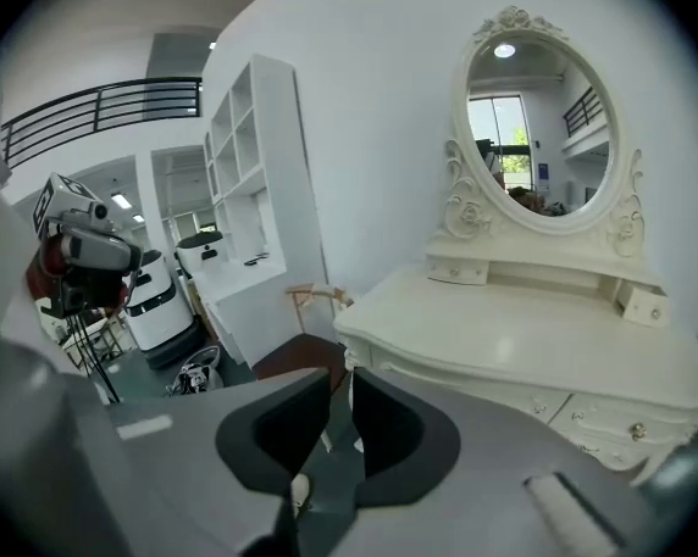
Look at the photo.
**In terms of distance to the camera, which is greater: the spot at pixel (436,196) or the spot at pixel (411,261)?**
the spot at pixel (411,261)

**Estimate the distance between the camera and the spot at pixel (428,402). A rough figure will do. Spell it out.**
sixty-two millimetres

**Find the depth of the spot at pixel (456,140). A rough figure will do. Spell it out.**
four hundred fifty-four millimetres

